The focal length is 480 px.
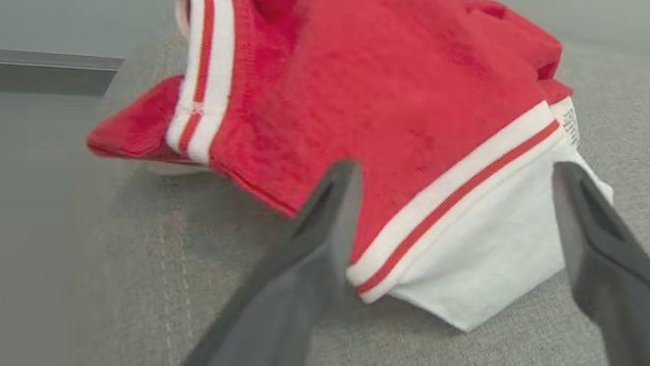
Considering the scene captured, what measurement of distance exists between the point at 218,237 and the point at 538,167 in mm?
114

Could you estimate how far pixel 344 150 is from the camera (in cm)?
13.2

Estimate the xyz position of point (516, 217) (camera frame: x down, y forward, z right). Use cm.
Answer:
(1.1, 14.0, 5.8)

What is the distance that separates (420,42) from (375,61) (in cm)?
1.7

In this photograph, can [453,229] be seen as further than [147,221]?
No

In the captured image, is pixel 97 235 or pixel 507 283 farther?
pixel 97 235

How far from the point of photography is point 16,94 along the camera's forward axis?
0.590m

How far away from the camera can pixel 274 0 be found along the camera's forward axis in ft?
0.509

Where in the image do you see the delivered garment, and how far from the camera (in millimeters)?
(381, 70), 138 millimeters

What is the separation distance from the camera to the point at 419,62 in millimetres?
140

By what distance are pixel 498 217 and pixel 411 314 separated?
1.70 inches

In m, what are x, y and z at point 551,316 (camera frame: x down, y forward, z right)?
(0.045, 0.151, 0.074)

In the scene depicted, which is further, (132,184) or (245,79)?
(132,184)

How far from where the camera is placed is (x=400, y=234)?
13.0 centimetres

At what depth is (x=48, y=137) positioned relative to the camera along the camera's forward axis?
56.6 cm

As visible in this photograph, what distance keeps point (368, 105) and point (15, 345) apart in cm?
42.2

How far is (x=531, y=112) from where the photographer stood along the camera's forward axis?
0.137 meters

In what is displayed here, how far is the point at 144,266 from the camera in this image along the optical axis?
193 millimetres
